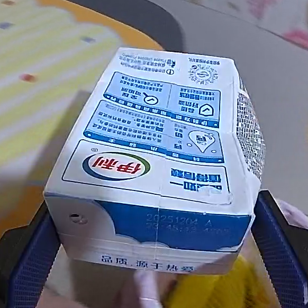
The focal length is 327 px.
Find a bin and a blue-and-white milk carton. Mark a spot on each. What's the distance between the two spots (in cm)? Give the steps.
Bin: at (218, 305), depth ≈ 43.3 cm
Blue-and-white milk carton: at (160, 157), depth ≈ 10.6 cm
Difference across the image ≈ 29.2 cm
Depth difference = 43.3 − 10.6 = 32.7 cm
Total distance = √(difference across the image² + depth difference²) = √(29.2² + 32.7²) = 43.8 cm
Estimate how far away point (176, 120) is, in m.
0.125
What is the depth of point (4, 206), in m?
0.171
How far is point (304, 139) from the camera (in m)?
0.654
